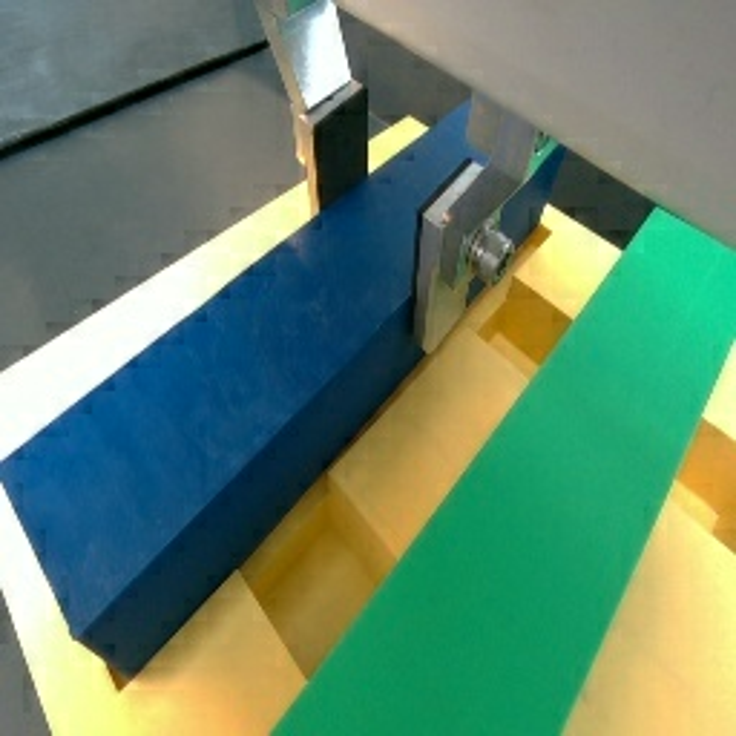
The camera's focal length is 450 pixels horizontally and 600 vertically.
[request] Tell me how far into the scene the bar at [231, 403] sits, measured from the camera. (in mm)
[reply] about 106 millimetres
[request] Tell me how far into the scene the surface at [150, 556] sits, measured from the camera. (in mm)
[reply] about 89 millimetres
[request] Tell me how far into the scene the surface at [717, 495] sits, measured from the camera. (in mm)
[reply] about 158 millimetres
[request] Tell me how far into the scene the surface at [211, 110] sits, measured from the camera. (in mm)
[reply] about 357 millimetres
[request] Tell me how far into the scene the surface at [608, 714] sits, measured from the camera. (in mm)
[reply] about 106 millimetres
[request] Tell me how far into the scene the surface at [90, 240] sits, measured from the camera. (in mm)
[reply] about 271 millimetres
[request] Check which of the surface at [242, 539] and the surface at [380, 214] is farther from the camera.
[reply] the surface at [380, 214]
